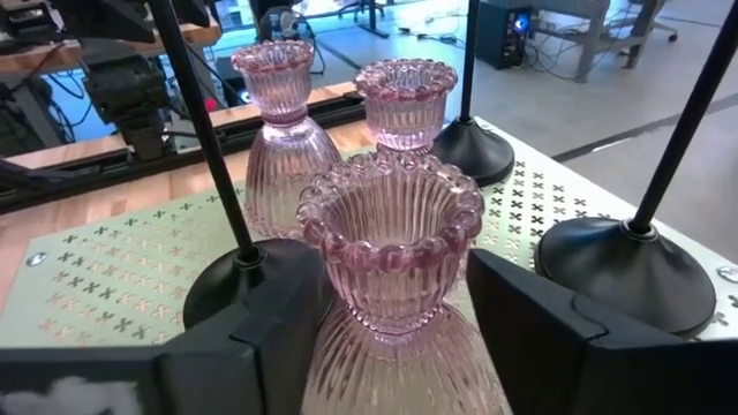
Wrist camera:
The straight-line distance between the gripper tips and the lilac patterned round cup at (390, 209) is 0.023 meters.
